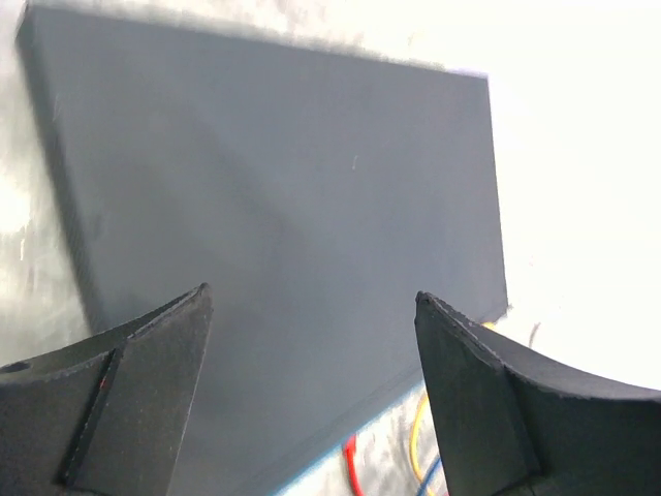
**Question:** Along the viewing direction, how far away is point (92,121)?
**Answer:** 18.3 centimetres.

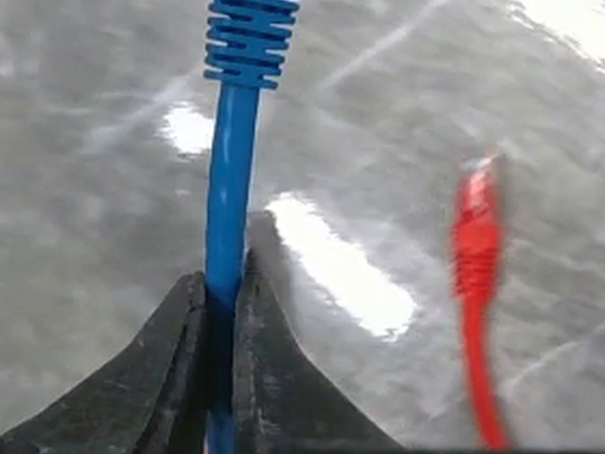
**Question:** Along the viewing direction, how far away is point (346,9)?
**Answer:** 26.2 centimetres.

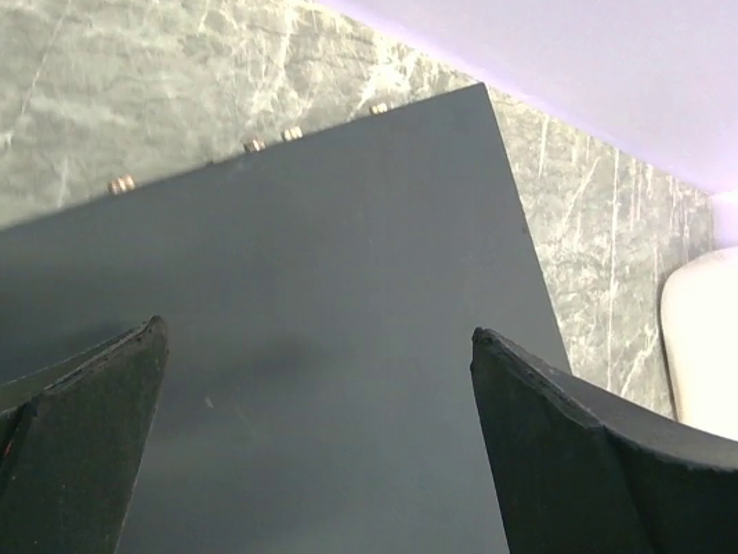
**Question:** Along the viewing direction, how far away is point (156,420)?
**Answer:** 18.8 centimetres.

